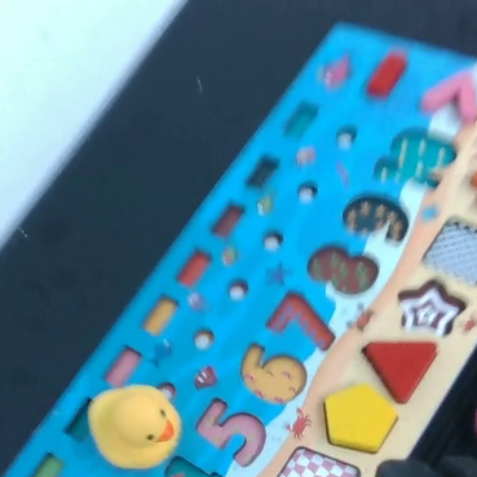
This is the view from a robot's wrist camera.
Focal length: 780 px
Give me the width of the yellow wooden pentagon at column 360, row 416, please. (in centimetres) 3
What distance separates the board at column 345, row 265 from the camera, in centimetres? 44
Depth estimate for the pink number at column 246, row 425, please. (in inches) 16
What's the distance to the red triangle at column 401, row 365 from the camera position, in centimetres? 40
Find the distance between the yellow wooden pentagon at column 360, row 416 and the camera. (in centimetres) 39
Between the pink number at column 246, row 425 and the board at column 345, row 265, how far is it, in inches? 4
